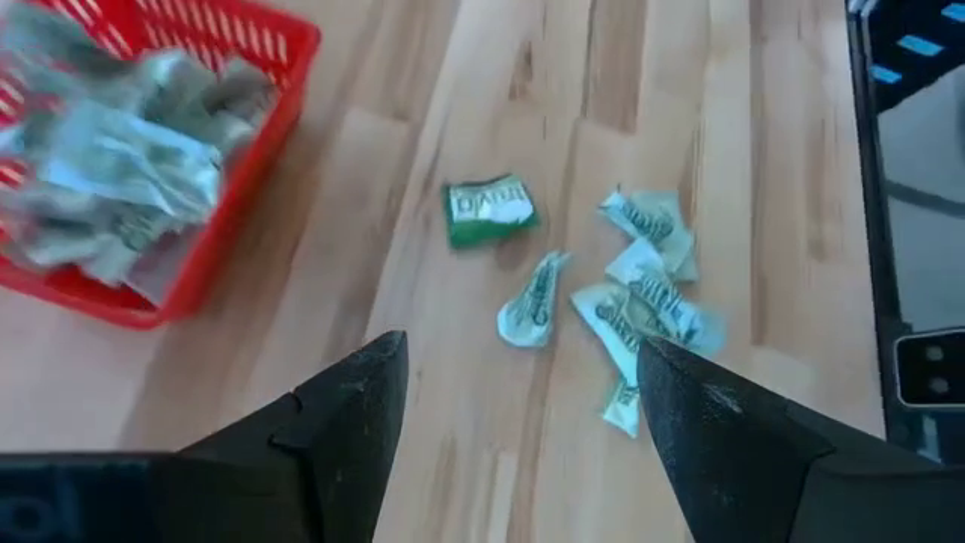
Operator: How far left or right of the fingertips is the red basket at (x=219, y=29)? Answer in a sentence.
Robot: Laterally, the red basket lies away from the gripper tips by 14.2 cm to the left.
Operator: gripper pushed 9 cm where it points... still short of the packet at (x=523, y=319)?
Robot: Yes
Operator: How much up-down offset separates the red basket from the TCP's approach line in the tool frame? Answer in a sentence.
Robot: Viewed through the wrist-mounted camera, the red basket is displaced vertically from the gripper's boresight by 8.8 cm up.
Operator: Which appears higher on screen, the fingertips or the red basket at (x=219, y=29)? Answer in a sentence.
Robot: The red basket at (x=219, y=29) is higher in the image.
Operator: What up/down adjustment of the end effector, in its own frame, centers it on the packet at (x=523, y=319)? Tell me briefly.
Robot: The gripper should go 5.4 cm down.
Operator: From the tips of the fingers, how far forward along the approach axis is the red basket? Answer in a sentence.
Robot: The red basket lies ahead of the gripper tips, along the gripper axis, by 16.7 cm.
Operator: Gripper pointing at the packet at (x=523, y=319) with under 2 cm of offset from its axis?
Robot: No
